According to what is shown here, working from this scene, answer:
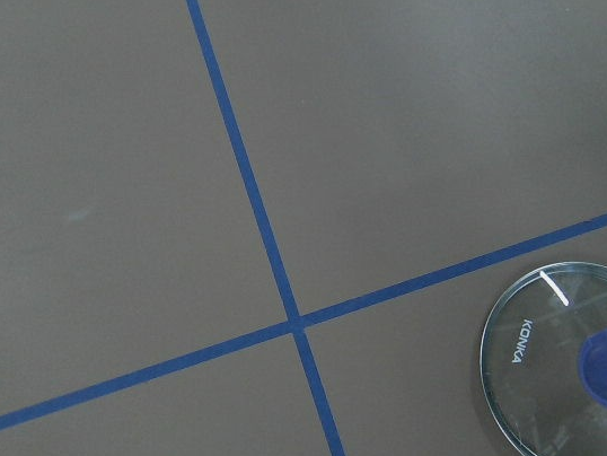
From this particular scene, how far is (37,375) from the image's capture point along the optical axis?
411mm

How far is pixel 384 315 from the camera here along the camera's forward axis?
42.6 centimetres

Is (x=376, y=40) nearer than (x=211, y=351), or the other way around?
(x=211, y=351)

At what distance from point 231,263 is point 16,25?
0.301 m

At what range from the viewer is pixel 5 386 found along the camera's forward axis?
408 millimetres

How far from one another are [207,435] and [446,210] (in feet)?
0.877

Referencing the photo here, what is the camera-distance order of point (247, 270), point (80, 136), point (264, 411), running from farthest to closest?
point (80, 136)
point (247, 270)
point (264, 411)

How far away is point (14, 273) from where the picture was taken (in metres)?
0.431

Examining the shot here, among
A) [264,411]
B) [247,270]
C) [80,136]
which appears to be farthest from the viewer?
[80,136]

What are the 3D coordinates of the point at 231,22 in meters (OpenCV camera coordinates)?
(-0.067, -0.192, 0.494)

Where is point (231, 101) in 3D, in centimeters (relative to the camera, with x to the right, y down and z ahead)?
(-6.4, -11.4, 47.3)

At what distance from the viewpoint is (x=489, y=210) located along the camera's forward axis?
45.0cm

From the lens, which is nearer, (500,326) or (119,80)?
(500,326)

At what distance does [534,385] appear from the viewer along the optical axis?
412 millimetres

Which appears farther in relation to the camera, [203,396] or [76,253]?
[76,253]

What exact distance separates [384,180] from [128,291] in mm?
234

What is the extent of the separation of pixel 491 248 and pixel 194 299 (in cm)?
25.2

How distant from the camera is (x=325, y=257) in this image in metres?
0.438

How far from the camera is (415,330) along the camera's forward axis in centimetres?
42.3

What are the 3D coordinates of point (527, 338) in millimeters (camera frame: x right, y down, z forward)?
(183, 90, 421)

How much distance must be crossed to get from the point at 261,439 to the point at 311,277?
0.132 m

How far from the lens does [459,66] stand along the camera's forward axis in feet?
1.593

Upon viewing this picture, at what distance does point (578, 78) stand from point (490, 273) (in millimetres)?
210
